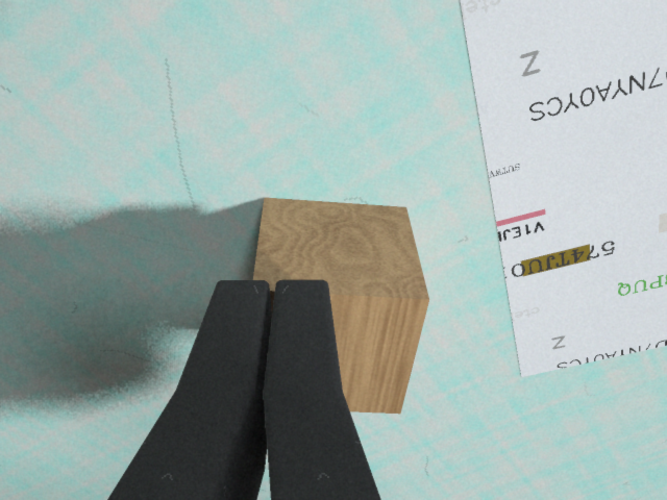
By how much does the camera's distance to the surface at x=467, y=471 exceed its distance to the block near x=360, y=288? (Unit: cm) Roughly is fine. Just the number. 9
Which one is closer to the lens, the surface at x=27, y=424 or the surface at x=569, y=492, in this image? surface at x=27, y=424
i need the depth for the surface at x=96, y=40
(Unit: cm) Roughly is fine. Just the number. 11
